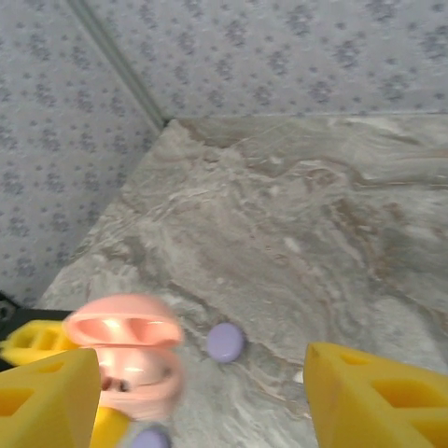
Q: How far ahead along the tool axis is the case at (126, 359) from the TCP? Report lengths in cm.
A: 3.3
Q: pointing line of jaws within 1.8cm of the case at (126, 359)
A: no
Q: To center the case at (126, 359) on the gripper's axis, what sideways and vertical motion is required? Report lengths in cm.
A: 2.8 left / 3.4 down
